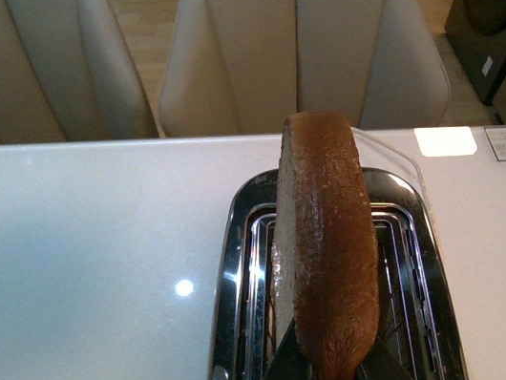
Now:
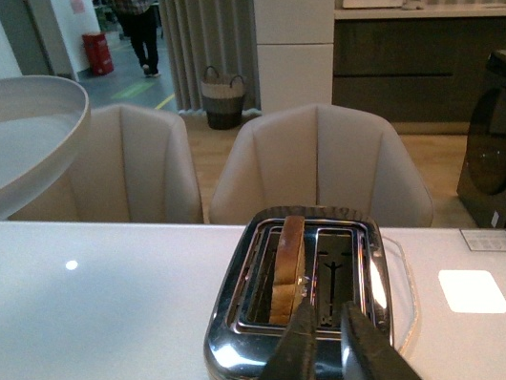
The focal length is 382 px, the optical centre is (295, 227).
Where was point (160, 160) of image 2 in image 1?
[75, 38]
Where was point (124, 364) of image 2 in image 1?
[93, 368]
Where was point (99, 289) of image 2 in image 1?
[36, 258]
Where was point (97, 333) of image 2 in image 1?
[49, 327]
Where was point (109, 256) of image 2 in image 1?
[37, 203]
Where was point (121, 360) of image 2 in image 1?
[88, 363]
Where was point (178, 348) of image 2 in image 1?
[156, 338]
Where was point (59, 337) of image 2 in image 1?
out of view
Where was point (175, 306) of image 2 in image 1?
[141, 277]
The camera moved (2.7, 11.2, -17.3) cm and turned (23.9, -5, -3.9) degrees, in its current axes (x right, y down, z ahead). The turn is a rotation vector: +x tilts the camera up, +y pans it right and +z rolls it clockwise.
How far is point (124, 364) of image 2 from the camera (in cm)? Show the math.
Match in image 1: (93, 368)
Lens distortion: small
Corrected for the turn = (93, 368) rotated by (-23.9, 5, 3.9) degrees = (67, 564)
Disparity in y = 564 - 364 = 200 px
Pixels from centre = 564 - 227 = 337 px
Depth = (focal length × move down - pixels from centre × move ahead) / disparity = (382 × 11.2 - 337 × (-17.3)) / 200 = (4278.4 - (-5830.1)) / 200 = 10108.5 / 200 = 50.5 cm
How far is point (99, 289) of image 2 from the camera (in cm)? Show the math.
Match in image 1: (36, 258)
Lens distortion: small
Corrected for the turn = (36, 258) rotated by (-23.9, 5, 3.9) degrees = (48, 408)
Disparity in y = 408 - 289 = 119 px
Pixels from centre = 408 - 227 = 181 px
Depth = (focal length × move down - pixels from centre × move ahead) / disparity = (382 × 11.2 - 181 × (-17.3)) / 119 = (4278.4 - (-3131.3)) / 119 = 7409.7 / 119 = 62.3 cm
